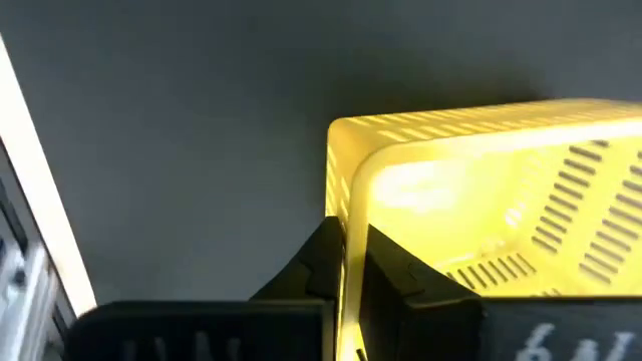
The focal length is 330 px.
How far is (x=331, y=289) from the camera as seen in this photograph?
0.062 m

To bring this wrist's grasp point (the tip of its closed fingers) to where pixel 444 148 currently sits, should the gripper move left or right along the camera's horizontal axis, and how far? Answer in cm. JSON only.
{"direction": "right", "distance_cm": 2.1}

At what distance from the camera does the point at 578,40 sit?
0.146 metres

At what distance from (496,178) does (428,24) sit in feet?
0.285

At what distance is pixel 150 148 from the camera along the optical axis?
0.516 ft

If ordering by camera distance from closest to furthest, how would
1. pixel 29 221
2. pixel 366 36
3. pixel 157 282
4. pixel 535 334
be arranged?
pixel 535 334
pixel 366 36
pixel 29 221
pixel 157 282

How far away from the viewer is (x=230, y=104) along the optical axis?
15.0 cm

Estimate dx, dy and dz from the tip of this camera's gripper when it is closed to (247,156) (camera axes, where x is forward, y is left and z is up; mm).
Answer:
(53, 46, 30)

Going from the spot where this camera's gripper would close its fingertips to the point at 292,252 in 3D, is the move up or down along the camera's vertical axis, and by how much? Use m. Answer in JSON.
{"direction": "down", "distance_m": 0.023}

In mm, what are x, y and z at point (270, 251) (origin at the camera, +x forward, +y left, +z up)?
(187, 28, -40)

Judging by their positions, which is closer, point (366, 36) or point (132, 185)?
point (366, 36)

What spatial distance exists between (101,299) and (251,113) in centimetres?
14.8

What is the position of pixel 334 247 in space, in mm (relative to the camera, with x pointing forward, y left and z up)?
(81, -4, -16)

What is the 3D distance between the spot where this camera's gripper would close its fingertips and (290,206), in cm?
7.1

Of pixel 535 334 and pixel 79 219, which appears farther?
pixel 79 219

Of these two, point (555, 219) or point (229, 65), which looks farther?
point (555, 219)

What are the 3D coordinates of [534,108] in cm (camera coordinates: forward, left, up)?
(12.9, -8.5, 2.9)

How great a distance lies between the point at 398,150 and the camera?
0.260ft

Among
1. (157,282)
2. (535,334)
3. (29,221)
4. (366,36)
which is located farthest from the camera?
(157,282)

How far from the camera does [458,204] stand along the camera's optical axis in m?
0.175

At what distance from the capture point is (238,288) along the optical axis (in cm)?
19.7

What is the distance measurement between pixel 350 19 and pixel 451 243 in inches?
5.06

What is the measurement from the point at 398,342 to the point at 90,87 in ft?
0.522

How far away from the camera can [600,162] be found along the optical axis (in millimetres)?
147

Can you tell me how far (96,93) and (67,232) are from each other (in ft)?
0.264

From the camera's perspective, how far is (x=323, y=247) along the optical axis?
0.081 metres

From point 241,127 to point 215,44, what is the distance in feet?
0.123
